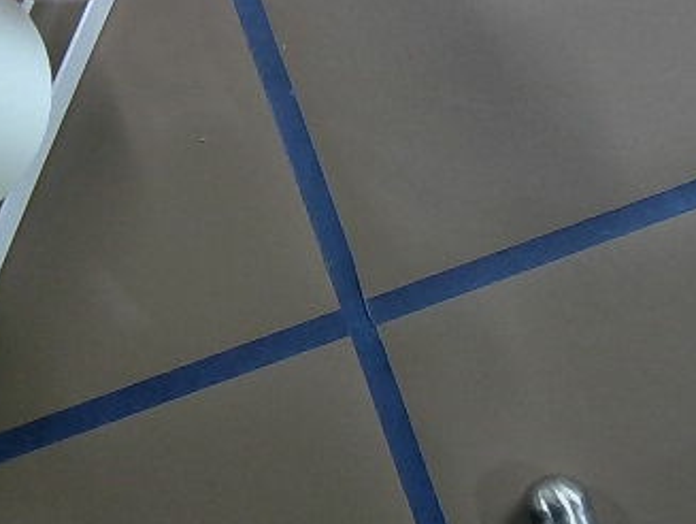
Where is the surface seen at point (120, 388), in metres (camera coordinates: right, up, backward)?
(-0.078, -0.044, -0.360)

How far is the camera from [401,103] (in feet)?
1.163

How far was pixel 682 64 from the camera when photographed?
0.343 meters

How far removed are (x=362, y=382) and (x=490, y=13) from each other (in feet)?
0.458

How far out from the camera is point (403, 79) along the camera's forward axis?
0.355 metres

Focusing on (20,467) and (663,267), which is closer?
(663,267)

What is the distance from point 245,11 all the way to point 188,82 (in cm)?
3.3

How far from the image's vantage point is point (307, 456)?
35.0cm

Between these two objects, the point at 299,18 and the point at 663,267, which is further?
the point at 299,18

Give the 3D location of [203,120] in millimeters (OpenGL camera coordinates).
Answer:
(-51, 51, -363)

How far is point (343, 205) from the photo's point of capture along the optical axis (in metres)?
0.354

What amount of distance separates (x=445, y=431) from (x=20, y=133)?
16.7 centimetres

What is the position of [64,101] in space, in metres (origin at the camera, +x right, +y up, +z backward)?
(-0.100, 0.057, -0.366)

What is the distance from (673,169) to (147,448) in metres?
0.208

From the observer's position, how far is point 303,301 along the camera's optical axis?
35.4cm

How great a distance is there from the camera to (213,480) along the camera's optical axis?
1.160ft

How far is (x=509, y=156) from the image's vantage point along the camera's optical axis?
1.143 feet

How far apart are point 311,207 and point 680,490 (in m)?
0.162

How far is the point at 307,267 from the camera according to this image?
0.354 meters
